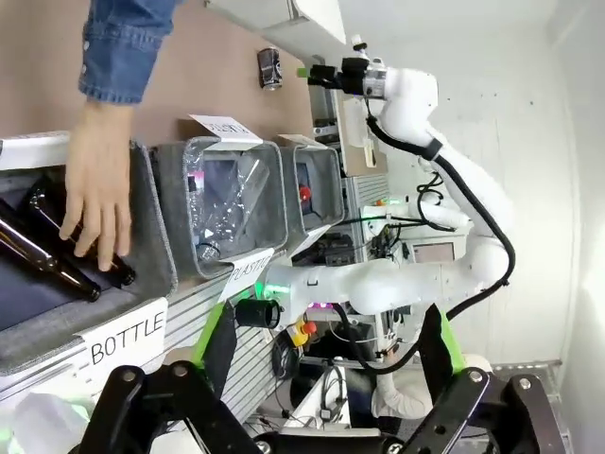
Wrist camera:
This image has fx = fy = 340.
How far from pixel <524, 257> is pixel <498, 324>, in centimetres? ~81.6 centimetres.
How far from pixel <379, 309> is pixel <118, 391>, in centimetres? ~88.4 centimetres.
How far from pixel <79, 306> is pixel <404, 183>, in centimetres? ~332.7 centimetres.
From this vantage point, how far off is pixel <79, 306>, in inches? ~15.0 inches.
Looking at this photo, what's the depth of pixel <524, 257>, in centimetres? ~305.2 centimetres.
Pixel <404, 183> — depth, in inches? ~132.8 inches.
